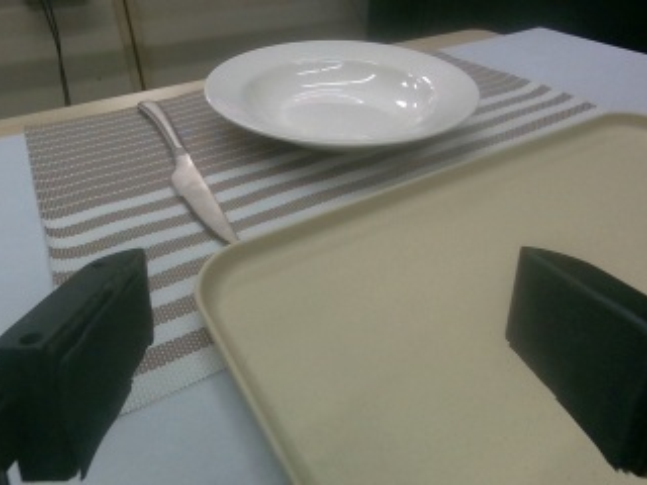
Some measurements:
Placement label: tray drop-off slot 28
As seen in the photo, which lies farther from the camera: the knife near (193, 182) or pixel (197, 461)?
knife near (193, 182)
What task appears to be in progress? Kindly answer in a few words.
Setting or clearing a table.
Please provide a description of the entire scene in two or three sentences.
A white dish with a wide rim and a metal knife rest on a striped placemat upon a light-coloured table. A beige tray with rounded corners occupies much of the foreground and overlaps part of the placemat. Two dark gripper fingers are visible at the left and right edges of the image.
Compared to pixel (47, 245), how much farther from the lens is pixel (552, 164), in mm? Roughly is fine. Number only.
89
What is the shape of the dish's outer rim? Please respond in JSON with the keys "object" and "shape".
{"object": "dish rim", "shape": "round"}
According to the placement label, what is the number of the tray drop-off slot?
The tray drop-off slot is number 28.
